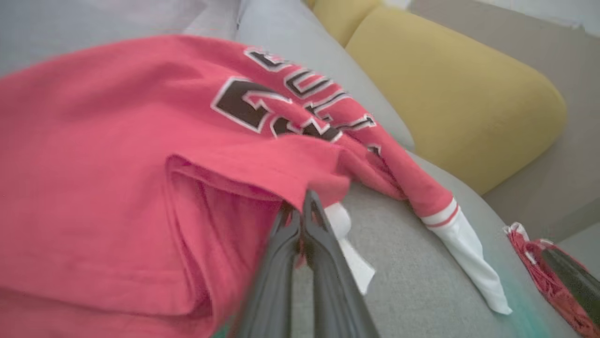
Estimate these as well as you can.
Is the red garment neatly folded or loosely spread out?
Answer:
Loosely spread out and rumpled
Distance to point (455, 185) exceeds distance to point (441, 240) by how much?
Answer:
approx. 25.3 centimetres
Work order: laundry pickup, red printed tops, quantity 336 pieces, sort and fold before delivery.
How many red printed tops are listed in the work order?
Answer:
The work order lists 336 pieces.
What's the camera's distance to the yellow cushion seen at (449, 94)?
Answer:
approx. 70.3 centimetres
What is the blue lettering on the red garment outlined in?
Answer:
The lettering on the red garment is not blue; it is dark with a white outline.
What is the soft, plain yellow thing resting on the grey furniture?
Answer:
It is a yellow cushion.
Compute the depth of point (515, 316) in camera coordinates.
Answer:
approx. 23.6 centimetres
